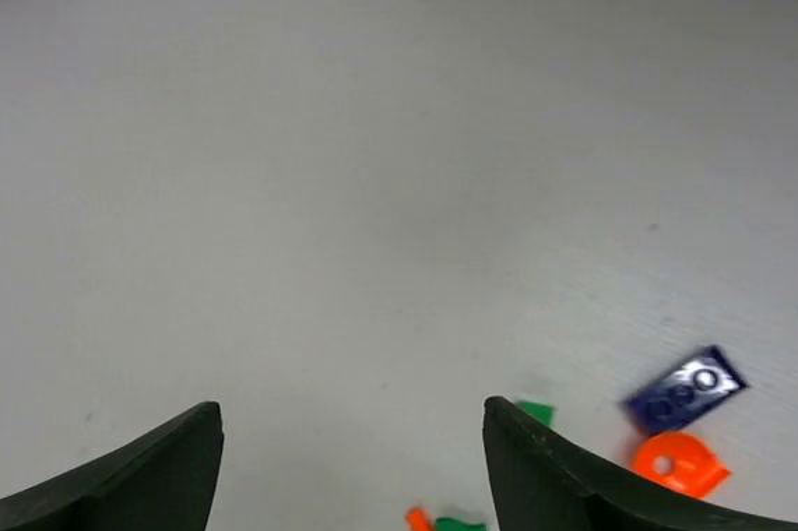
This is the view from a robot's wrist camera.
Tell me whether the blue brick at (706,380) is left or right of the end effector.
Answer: Right
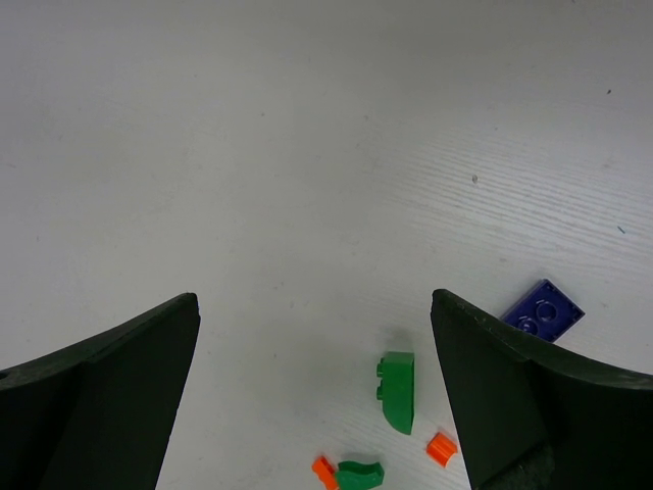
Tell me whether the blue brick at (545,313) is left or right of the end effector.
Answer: Right
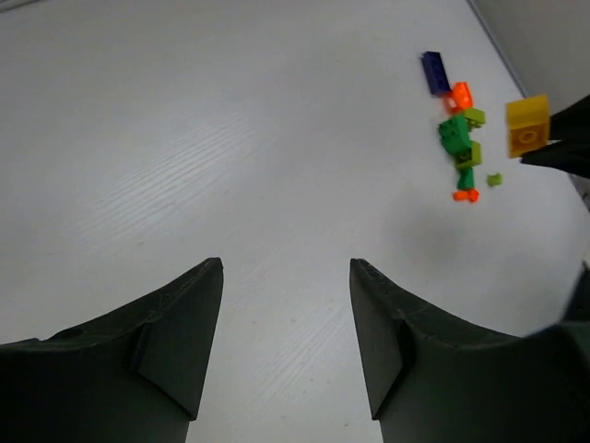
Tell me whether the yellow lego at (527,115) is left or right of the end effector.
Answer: Right
